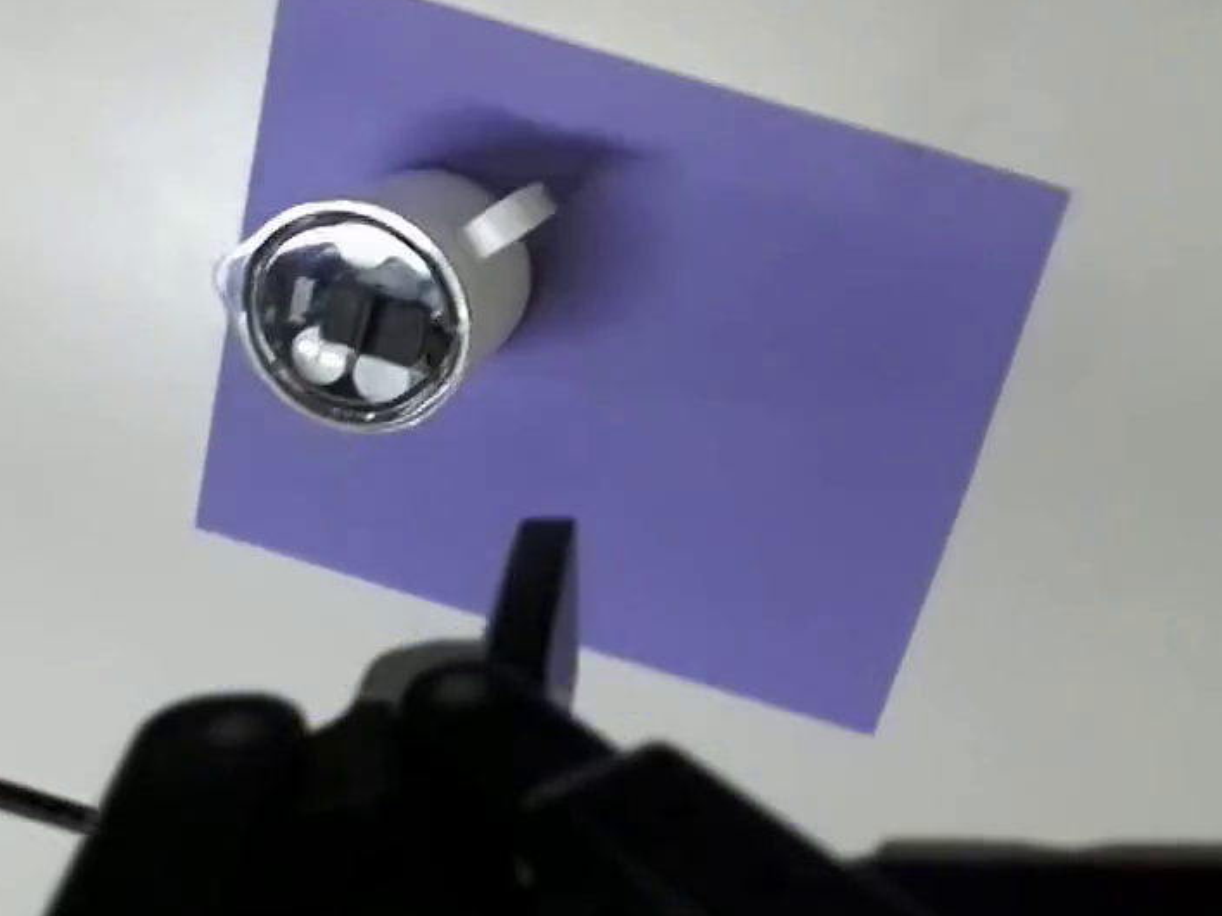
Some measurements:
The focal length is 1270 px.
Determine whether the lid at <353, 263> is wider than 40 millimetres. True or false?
true

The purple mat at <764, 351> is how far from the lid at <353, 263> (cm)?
approximately 17.7 centimetres

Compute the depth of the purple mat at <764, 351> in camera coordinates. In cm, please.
approximately 53.9 centimetres

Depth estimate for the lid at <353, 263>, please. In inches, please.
approximately 17.9 inches

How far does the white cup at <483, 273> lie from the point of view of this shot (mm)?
approximately 464 millimetres

